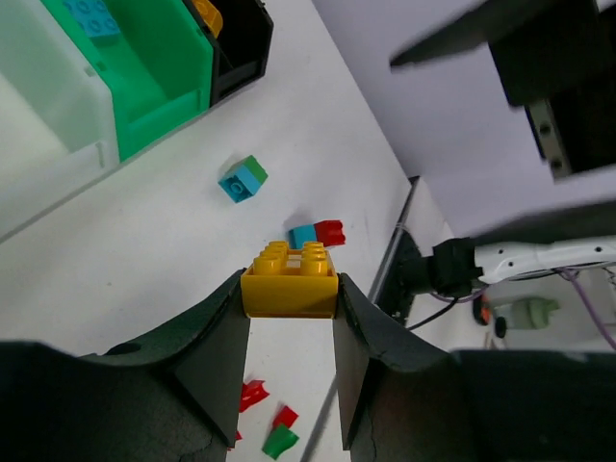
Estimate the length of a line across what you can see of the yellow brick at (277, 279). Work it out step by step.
Actual span ≈ 3.2 cm
Opposite edges: (241, 279), (337, 280)
Apparent span = √((337 - 241)² + (280 - 279)²) = 96 px
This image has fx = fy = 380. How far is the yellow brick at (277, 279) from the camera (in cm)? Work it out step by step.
Distance = focal length · actual span / apparent span = 380 · 3.2 / 96 = 12.7 cm
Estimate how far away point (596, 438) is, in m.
0.03
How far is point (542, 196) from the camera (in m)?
0.78
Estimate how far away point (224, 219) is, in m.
0.41
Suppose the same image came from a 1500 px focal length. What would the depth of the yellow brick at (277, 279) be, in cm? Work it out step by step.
Distance = focal length · actual span / apparent span = 1500 · 3.2 / 96 = 50.0 cm
